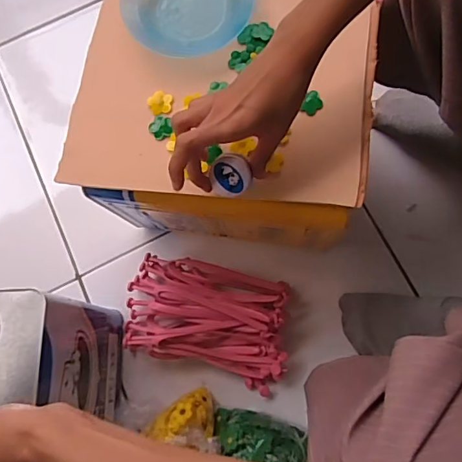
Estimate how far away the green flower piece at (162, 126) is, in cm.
46.1
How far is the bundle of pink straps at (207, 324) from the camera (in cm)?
63.0
